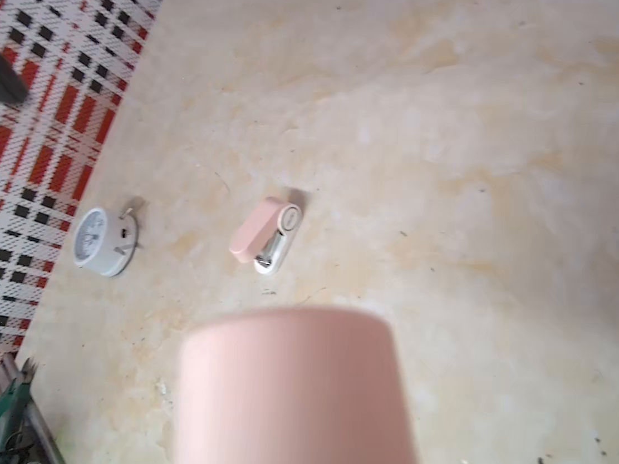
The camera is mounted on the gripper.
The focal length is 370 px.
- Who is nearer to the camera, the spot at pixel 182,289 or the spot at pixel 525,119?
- The spot at pixel 525,119
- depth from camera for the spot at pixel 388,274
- 11.0in
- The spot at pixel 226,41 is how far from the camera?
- 20.4in
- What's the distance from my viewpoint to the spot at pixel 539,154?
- 9.7in
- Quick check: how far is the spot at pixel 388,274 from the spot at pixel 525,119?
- 5.2in
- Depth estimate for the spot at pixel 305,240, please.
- 13.2in
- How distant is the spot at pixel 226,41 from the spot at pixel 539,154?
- 16.8in
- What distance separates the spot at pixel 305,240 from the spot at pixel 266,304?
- 2.6in
